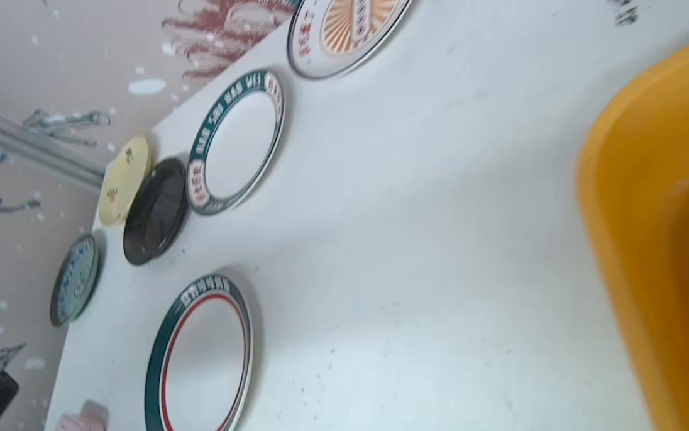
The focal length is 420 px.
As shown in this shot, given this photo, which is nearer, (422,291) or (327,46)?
(422,291)

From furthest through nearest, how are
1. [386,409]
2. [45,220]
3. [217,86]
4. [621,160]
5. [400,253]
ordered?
1. [45,220]
2. [217,86]
3. [400,253]
4. [386,409]
5. [621,160]

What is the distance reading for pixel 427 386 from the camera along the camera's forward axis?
0.897ft

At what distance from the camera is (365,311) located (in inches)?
12.82

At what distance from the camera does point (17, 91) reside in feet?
2.290

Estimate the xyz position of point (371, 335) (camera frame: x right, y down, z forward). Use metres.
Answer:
(0.021, 0.085, 0.314)

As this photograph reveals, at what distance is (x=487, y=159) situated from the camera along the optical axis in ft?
0.999

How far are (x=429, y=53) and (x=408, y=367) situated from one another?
0.250 m

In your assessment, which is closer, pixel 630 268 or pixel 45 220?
pixel 630 268

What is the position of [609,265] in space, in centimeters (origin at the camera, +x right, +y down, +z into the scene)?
(10.5, 1.9, 16.5)

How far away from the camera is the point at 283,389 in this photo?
0.352 m

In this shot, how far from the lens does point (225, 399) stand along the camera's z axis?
391 mm

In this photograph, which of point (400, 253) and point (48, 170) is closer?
point (400, 253)

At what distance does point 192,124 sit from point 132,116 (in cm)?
17.3

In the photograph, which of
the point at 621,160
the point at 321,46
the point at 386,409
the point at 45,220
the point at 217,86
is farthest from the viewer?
the point at 45,220

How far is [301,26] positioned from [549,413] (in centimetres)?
45.0

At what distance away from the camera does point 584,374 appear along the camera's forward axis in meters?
0.220

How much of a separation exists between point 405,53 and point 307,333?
25.3 cm

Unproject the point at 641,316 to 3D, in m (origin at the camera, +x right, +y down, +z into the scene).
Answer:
(0.112, 0.036, 0.155)

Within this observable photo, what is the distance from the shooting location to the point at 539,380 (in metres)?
0.233

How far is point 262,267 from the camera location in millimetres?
425

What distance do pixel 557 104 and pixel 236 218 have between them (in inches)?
13.43

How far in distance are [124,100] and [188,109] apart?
131 mm
